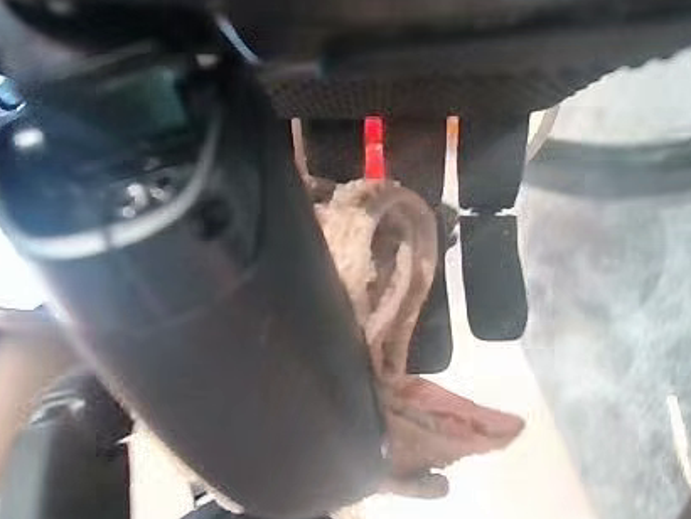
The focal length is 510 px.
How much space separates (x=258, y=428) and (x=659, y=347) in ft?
2.430

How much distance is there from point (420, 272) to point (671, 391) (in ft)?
2.294

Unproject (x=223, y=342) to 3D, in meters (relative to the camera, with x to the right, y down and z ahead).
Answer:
(-0.016, 0.011, 0.065)

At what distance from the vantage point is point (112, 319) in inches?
2.38

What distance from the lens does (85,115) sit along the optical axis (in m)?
0.056

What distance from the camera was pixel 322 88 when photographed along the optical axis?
0.237ft

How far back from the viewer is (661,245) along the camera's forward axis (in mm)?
687

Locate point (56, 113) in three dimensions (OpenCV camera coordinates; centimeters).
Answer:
(-3.1, -1.6, 5.6)

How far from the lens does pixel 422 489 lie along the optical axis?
12.1 centimetres

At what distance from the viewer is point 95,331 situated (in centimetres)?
6.2

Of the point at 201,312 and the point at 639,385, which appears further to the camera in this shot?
the point at 639,385

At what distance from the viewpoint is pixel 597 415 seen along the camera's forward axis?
2.473 feet

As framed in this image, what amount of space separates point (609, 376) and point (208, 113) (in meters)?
0.821

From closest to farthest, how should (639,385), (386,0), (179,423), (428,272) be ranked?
(386,0) < (179,423) < (428,272) < (639,385)

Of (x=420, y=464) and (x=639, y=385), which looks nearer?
(x=420, y=464)

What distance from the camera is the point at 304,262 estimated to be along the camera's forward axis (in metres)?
0.068

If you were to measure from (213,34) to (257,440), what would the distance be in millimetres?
56
